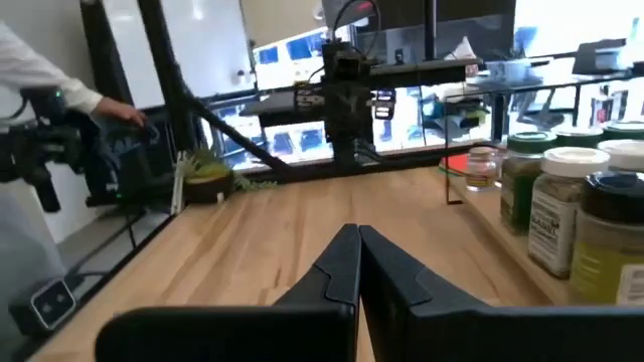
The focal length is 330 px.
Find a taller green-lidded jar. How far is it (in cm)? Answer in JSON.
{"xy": [528, 144], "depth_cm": 32.7}
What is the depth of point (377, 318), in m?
0.079
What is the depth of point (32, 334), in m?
0.355
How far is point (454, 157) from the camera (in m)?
0.736
